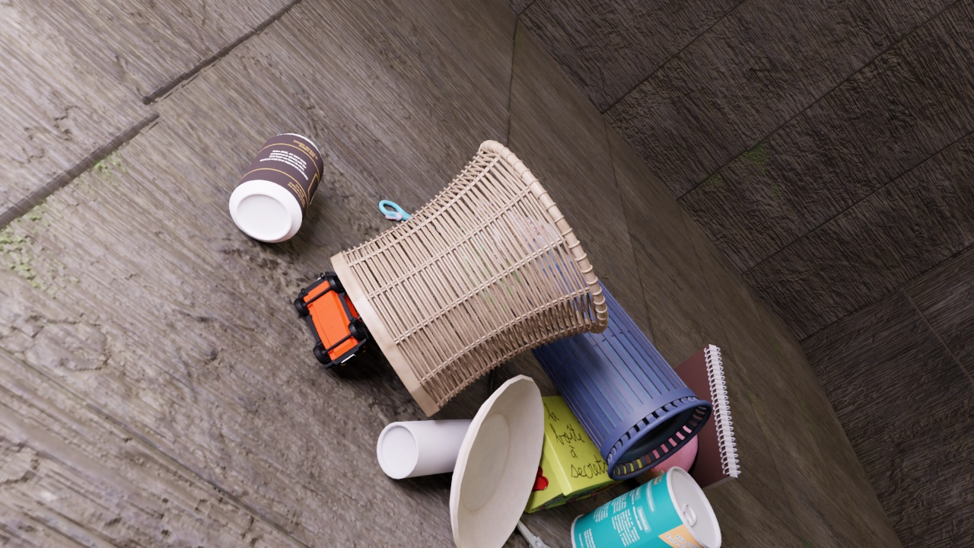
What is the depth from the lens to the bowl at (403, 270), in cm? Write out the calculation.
Opposite edges: (360, 282), (455, 232)
True size parallel to the image plane ≈ 12.7 cm
Size in the image = √((455 − 360)² + (282 − 232)²) = 107 px
Focal length ≈ 700 px
Distance from the camera = focal length × true size / size in the image = 700 × 12.7 / 107 = 83.1 cm
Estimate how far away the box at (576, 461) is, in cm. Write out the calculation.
Opposite edges: (556, 395), (556, 506)
True size parallel to the image plane ≈ 14.2 cm
Size in the image = 506 − 395 = 111 px
Distance from the camera = focal length × true size / size in the image = 700 × 14.2 / 111 = 89.5 cm
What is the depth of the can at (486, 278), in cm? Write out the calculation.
Opposite edges: (480, 229), (506, 321)
True size parallel to the image plane ≈ 13.3 cm
Size in the image = √((506 − 480)² + (321 − 229)²) = 96 px
Distance from the camera = focal length × true size / size in the image = 700 × 13.3 / 96 = 97.0 cm
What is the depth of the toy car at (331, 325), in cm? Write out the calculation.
Opposite edges: (308, 285), (350, 359)
True size parallel to the image plane ≈ 8.4 cm
Size in the image = √((350 − 308)² + (359 − 285)²) = 85 px
Distance from the camera = focal length × true size / size in the image = 700 × 8.4 / 85 = 69.2 cm
